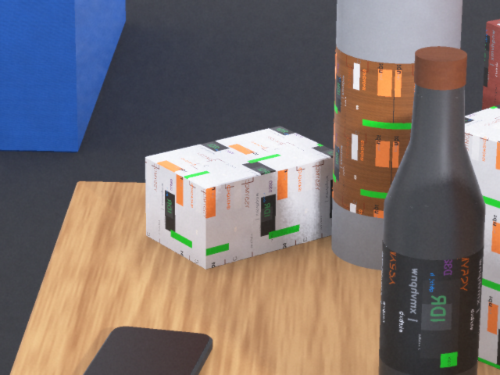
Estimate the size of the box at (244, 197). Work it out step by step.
True span ≈ 14.1 cm
Endpoints: (146, 220), (332, 177)
Span in the image = √((332 - 146)² + (220 - 177)²) = 191 px
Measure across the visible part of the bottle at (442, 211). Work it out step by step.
True span ≈ 5.9 cm
Endpoints: (383, 209), (484, 213)
Span in the image = √((484 - 383)² + (213 - 209)²) = 101 px
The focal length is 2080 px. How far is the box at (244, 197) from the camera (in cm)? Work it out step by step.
Distance from the camera = focal length · true span / span in the image = 2080 · 14.1 / 191 = 153.5 cm
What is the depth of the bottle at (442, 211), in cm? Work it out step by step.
Distance from the camera = focal length · true span / span in the image = 2080 · 5.9 / 101 = 121.5 cm
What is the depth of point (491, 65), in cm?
145.4
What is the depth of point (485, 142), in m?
1.295
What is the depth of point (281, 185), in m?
1.503
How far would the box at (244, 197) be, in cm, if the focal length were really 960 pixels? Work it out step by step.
Distance from the camera = focal length · true span / span in the image = 960 · 14.1 / 191 = 70.9 cm
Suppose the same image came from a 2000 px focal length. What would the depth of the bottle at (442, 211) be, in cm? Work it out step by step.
Distance from the camera = focal length · true span / span in the image = 2000 · 5.9 / 101 = 116.8 cm
